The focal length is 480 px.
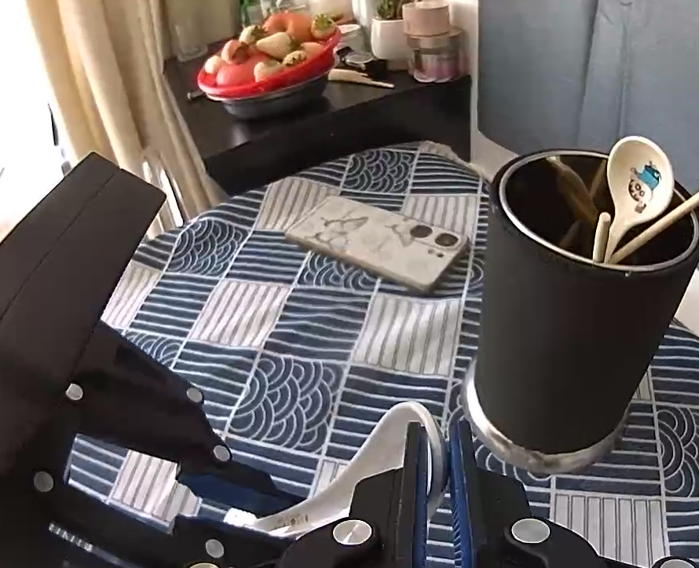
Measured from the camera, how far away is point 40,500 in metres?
0.115

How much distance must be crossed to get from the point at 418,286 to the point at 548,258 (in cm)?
21.3

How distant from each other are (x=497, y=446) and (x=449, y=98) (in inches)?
17.91

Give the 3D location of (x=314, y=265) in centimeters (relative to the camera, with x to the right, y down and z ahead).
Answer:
(-3.2, -1.6, 43.4)

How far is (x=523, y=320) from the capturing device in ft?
0.684

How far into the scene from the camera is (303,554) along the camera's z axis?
0.072 metres

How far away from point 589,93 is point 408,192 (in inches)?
8.39

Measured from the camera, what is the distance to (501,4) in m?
0.458

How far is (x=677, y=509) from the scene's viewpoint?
22.2 cm

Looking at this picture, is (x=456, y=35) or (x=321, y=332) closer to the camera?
(x=321, y=332)

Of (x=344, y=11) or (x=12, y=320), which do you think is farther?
(x=344, y=11)

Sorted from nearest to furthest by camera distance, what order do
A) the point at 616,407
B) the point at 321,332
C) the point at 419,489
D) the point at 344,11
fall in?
the point at 419,489 → the point at 616,407 → the point at 321,332 → the point at 344,11

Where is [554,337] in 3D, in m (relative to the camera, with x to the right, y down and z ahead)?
(0.090, 0.023, 0.199)

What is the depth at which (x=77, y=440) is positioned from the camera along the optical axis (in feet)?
1.074

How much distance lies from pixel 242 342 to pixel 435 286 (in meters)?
0.162

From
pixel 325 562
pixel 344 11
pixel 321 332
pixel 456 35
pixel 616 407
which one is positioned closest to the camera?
pixel 325 562

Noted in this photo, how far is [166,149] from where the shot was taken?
3.268 ft

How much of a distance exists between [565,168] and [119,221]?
216mm

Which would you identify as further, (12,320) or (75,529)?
(75,529)

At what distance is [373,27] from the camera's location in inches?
23.47

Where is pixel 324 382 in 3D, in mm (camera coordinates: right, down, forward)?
(-18, 69, 337)

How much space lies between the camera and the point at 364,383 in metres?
0.331

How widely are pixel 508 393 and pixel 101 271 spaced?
0.219 meters
